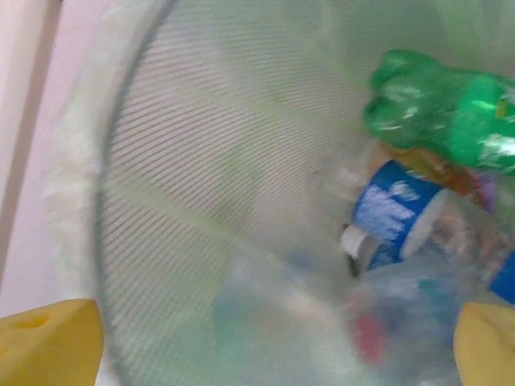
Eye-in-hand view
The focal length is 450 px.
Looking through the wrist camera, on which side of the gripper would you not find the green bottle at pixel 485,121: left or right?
Left.
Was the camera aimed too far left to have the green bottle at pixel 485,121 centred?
Yes.
